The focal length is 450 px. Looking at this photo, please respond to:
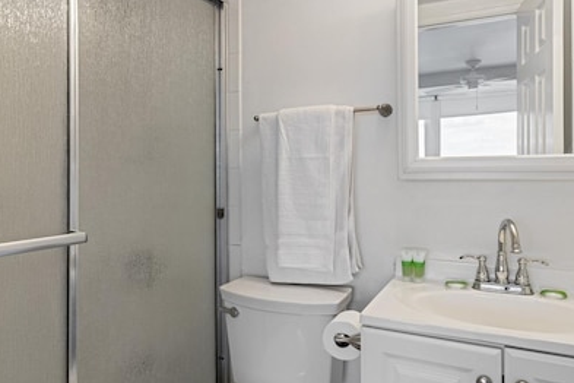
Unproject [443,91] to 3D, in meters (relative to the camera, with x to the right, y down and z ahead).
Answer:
(0.49, -0.31, 1.43)

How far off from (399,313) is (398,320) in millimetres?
49

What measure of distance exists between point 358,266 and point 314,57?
77 centimetres

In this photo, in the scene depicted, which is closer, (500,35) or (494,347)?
(494,347)

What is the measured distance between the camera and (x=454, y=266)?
56.6 inches

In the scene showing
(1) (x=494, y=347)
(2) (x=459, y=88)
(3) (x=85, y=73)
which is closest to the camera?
(1) (x=494, y=347)

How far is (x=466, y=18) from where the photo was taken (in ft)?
4.64

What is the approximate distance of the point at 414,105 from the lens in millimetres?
1465

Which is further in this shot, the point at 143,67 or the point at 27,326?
the point at 143,67

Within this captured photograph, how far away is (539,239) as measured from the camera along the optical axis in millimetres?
1364

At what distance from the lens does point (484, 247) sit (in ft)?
4.64

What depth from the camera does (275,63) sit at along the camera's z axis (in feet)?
5.62

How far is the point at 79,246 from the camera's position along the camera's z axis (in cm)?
117

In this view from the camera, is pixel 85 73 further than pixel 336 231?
No

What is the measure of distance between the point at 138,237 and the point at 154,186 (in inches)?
7.0

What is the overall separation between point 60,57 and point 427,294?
1.19 meters

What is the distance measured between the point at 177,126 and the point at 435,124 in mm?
864

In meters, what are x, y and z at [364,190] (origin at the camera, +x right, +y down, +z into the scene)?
(0.27, 0.00, 1.57)

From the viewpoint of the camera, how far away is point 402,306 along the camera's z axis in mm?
1193

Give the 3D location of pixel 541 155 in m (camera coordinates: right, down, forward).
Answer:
(0.72, -0.10, 1.33)

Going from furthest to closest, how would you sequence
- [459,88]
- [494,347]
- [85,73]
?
[459,88] > [85,73] > [494,347]

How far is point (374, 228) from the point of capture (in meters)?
1.56

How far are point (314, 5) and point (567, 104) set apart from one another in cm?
88
